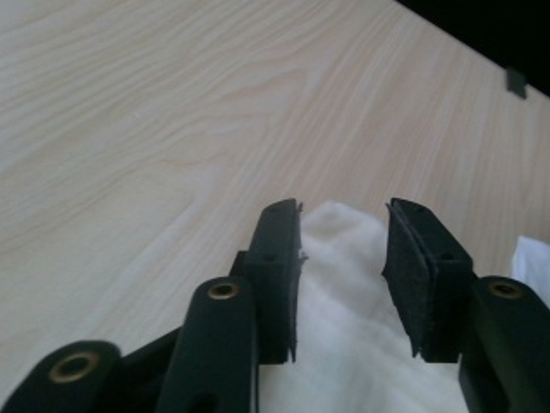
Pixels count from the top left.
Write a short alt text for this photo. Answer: A black two-fingered gripper reaches over a white cloth on a light wood-grain surface.
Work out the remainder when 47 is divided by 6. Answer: The remainder is 5, because 6 times 7 is 42 and 47 minus 42 is 5.
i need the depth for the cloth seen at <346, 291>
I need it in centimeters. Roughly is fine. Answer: The distance from the camera to the cloth seen at <346, 291> comes out to 16 cm.
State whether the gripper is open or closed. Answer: The gripper is open, with a clear gap between its fingers.
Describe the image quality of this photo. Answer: Soft and slightly blurry, with muted lighting.
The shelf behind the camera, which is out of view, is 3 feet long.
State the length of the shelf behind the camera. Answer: 3 feet
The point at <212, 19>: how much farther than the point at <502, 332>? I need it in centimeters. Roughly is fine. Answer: The additional distance from the camera to the point at <212, 19>, beyond the point at <502, 332>, is 19 cm.
